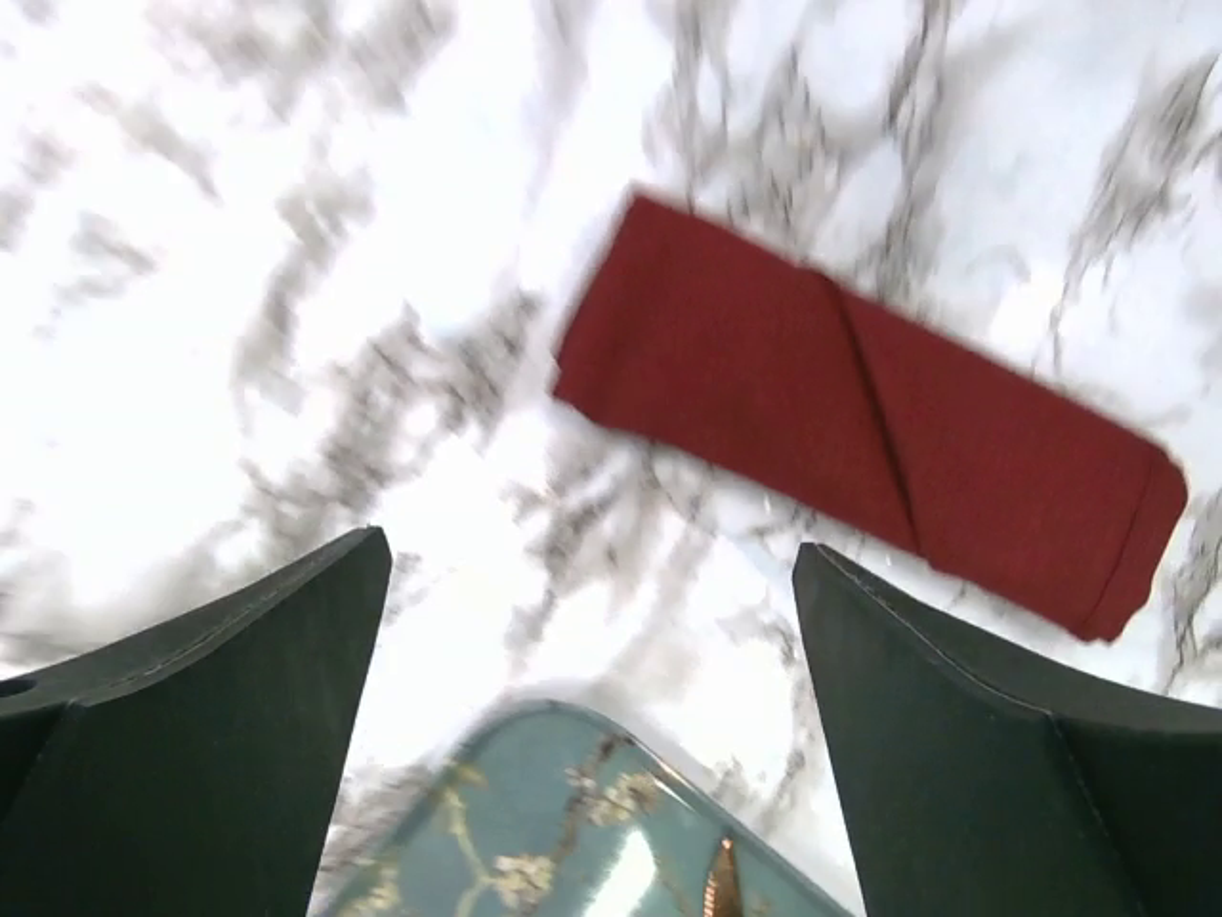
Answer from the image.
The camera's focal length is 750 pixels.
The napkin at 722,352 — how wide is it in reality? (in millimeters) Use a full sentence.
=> A grasp on the napkin at 722,352 requires a jaw opening of about 81 mm.
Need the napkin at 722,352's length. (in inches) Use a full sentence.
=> The real-world length of the napkin at 722,352 comes to approximately 9.6 in.
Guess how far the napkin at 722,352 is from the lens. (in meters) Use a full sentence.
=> The napkin at 722,352 sits 0.289 m from the camera.
